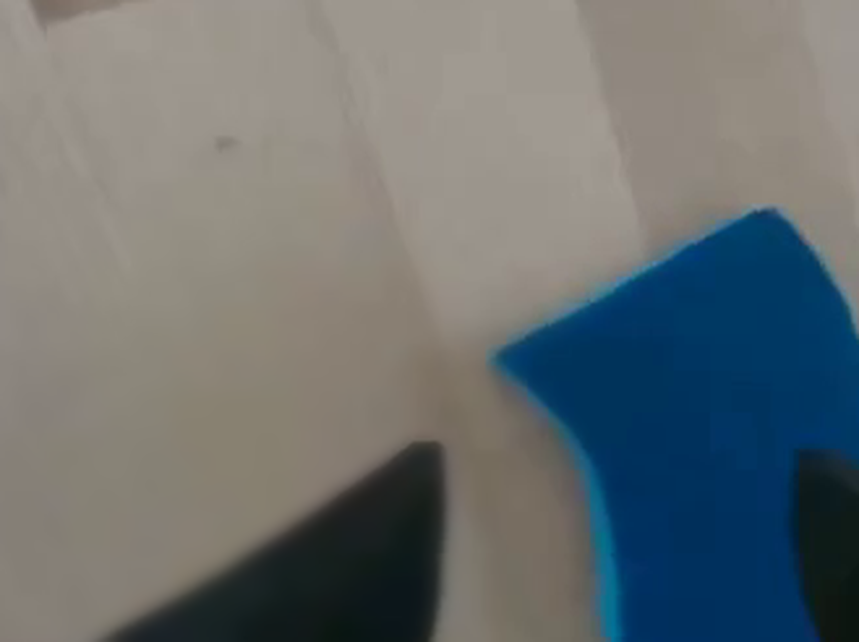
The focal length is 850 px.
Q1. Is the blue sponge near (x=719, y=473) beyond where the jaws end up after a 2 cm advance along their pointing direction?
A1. yes

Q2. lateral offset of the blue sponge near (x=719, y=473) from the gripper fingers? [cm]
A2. 2.5 to the right

